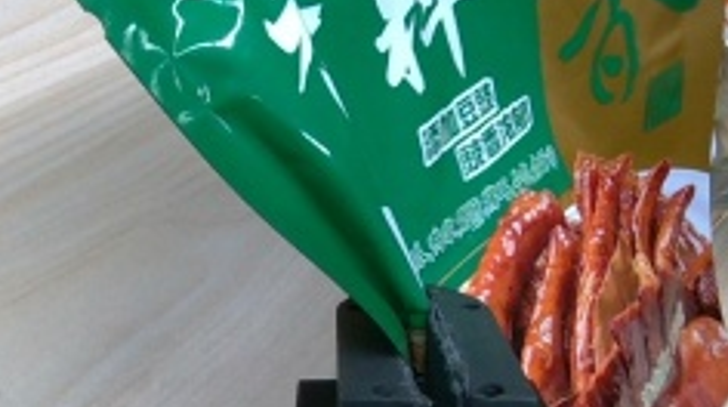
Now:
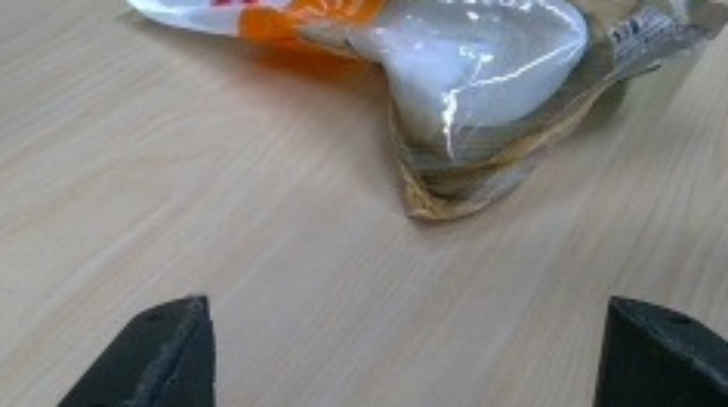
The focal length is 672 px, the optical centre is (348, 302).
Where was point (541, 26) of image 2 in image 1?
hidden
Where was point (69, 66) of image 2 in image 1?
[90, 78]
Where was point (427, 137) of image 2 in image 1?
hidden
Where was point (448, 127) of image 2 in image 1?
hidden
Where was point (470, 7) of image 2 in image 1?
hidden
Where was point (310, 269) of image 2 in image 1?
hidden
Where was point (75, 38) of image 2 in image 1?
[99, 41]
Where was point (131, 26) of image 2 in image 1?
hidden
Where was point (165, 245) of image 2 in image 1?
[198, 345]
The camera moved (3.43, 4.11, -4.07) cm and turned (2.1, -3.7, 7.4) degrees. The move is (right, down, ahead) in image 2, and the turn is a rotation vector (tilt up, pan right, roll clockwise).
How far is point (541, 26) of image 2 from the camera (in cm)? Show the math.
Same point in image 1: hidden, so can't triangulate
Estimated depth ~ 24.6 cm
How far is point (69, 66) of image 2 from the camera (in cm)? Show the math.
Same point in image 1: (90, 78)
Lens distortion: small
Without the rotation = (90, 78) rotated by (-2.1, 3.7, -7.4) degrees = (117, 141)
Shift in y = 141 - 66 = 75 px
Pixels from centre = 141 - 302 = -161 px
Depth = (focal length * move down - pixels from centre * move ahead) / shift = (672 * 4.11 - (-161) * (-4.07)) / 75 = (2761.92 - 655.27) / 75 = 2106.65 / 75 = 28.1 cm
